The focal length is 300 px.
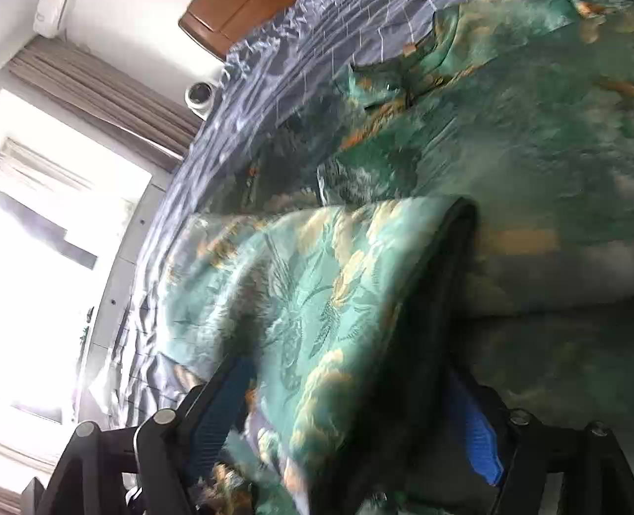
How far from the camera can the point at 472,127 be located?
0.437ft

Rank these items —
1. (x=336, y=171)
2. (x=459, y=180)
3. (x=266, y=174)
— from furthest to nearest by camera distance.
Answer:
1. (x=266, y=174)
2. (x=336, y=171)
3. (x=459, y=180)

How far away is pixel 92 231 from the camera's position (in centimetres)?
220.8

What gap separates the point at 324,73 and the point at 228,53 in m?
1.303

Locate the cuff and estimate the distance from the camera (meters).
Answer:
(327,287), 0.115 meters

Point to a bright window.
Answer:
[27, 252]

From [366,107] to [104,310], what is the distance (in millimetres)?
2216

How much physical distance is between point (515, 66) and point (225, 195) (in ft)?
1.032

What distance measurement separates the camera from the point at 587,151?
81 mm

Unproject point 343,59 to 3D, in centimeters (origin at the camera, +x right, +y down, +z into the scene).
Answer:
(3.6, -32.3, 41.6)

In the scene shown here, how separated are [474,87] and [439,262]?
0.412 ft

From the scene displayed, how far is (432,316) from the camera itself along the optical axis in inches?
3.67

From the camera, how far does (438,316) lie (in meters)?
0.094

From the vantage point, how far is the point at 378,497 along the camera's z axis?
0.099 m

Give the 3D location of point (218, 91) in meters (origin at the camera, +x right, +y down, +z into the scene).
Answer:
(-0.493, -0.812, 1.271)

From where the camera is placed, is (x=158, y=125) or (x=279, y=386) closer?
(x=279, y=386)

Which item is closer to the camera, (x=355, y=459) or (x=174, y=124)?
(x=355, y=459)

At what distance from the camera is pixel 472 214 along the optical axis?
0.104 m

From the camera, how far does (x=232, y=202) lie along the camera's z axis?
32.7 cm
